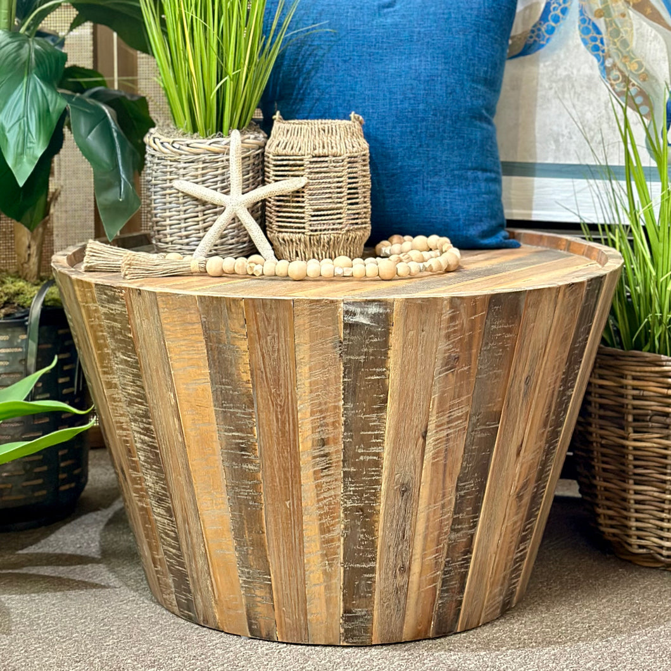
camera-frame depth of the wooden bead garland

6.0 ft.

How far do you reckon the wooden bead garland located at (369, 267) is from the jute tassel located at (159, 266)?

1.0 ft.

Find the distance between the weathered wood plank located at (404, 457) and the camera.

5.7 ft.

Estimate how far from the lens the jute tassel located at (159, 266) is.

6.0 ft.

